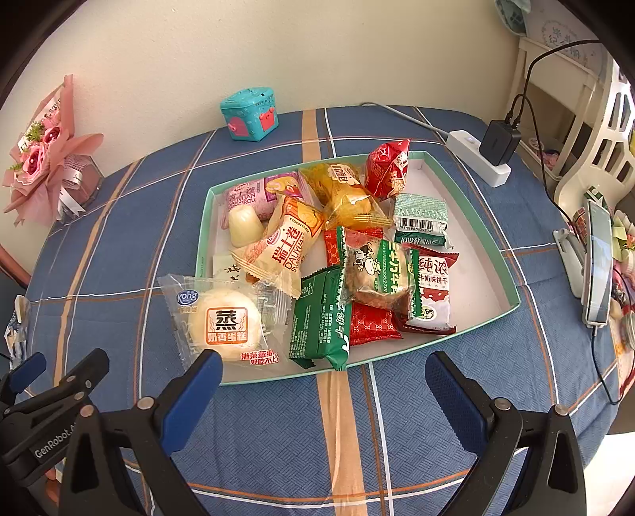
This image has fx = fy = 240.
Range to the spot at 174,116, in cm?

37.5 cm

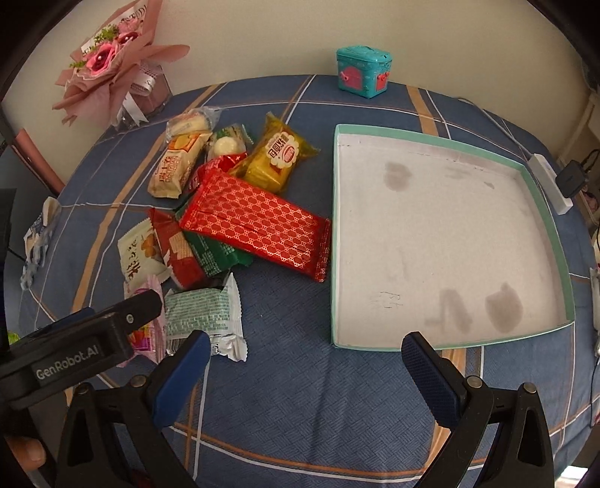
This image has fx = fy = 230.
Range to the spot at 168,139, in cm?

25.0 cm

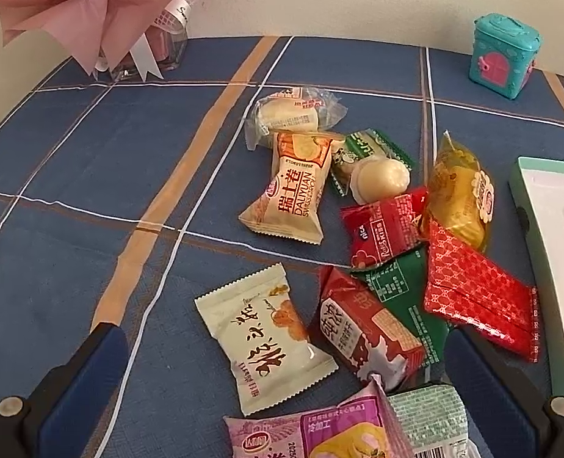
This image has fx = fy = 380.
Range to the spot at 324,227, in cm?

30.1 cm

